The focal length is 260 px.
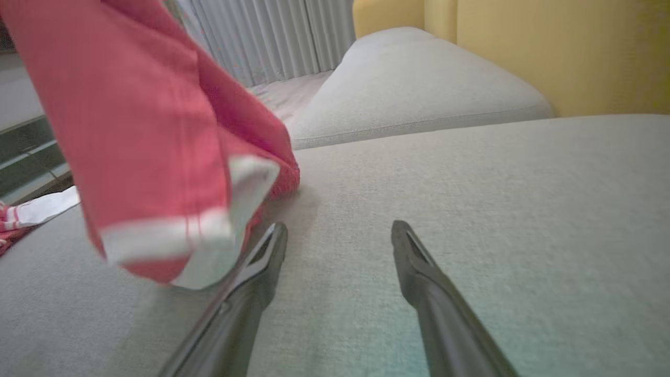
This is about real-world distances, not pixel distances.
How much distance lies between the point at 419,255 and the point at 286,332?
102mm

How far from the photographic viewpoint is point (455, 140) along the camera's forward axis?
11.97 inches

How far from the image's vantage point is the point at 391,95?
56.4 cm

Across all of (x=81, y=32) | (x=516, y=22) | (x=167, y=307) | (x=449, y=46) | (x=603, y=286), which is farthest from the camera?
(x=449, y=46)

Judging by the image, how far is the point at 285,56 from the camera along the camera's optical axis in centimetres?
331.0

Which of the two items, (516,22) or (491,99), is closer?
(491,99)

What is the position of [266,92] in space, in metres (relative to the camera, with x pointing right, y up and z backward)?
(-0.816, 1.379, -3.022)

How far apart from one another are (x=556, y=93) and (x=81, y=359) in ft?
2.473

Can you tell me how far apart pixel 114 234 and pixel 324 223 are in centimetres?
13.7

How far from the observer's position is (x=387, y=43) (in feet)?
4.309

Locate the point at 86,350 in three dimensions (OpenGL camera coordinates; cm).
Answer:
(-17.4, -9.8, -17.1)

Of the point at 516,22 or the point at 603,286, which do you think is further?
the point at 516,22

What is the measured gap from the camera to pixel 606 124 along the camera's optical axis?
0.273 meters

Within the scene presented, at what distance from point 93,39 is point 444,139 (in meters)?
0.317

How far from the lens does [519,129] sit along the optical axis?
297 mm

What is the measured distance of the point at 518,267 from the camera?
0.151 m

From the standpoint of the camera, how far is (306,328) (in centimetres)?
15.0

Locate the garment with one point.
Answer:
(141,121)
